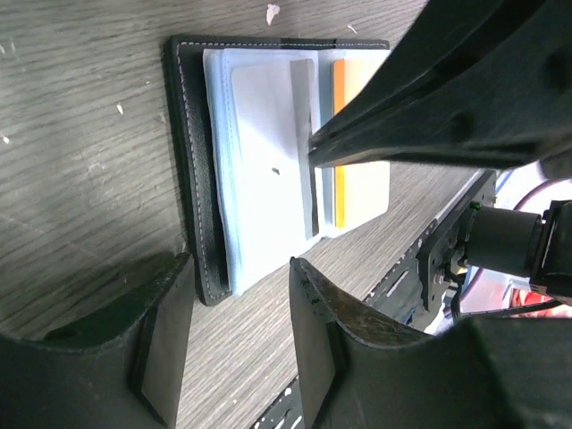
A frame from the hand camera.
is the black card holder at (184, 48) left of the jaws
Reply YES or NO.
YES
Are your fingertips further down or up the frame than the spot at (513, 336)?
up
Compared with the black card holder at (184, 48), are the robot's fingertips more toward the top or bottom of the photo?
bottom
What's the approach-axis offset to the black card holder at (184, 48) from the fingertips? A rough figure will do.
4 cm
